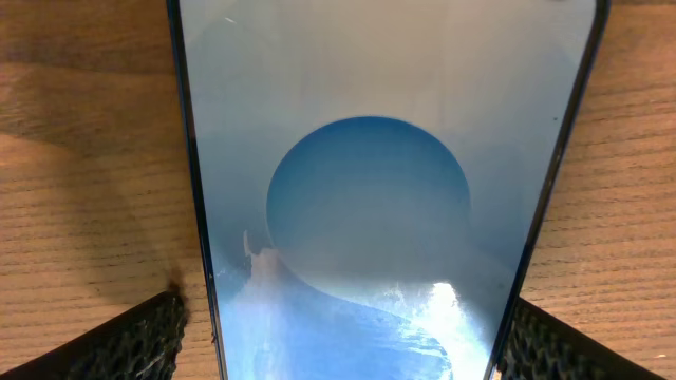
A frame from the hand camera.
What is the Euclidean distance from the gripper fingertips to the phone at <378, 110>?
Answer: around 5.9 centimeters
